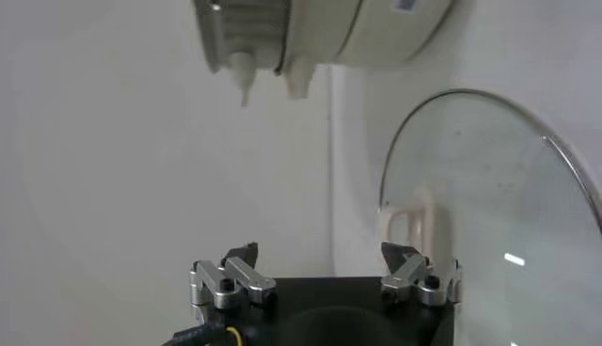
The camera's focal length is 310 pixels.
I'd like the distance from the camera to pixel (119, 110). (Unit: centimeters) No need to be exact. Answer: 60 centimeters
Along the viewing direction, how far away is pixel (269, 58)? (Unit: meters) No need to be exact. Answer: 0.30 meters
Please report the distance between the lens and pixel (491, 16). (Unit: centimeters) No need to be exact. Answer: 23 centimeters
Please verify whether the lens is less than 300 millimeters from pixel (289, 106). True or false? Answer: False
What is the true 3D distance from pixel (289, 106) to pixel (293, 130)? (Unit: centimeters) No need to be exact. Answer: 5 centimeters
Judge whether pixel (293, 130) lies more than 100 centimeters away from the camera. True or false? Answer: False
